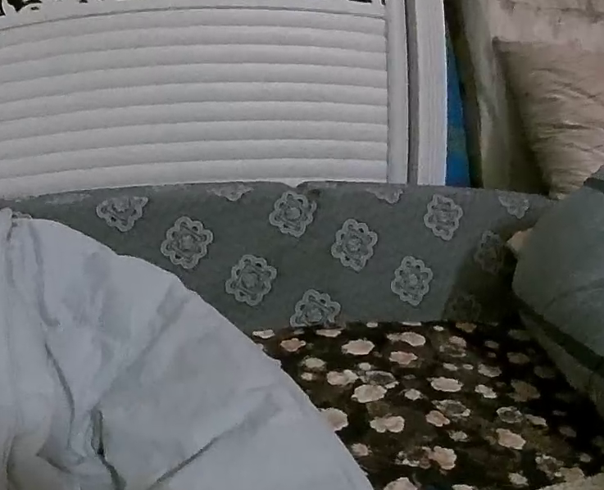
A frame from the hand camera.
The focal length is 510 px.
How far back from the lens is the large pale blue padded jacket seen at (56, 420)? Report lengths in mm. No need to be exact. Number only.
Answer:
318
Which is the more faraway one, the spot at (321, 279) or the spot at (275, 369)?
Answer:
spot at (321, 279)
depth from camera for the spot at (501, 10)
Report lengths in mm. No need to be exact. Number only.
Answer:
1256
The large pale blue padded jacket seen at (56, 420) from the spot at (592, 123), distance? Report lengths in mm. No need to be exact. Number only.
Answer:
1304
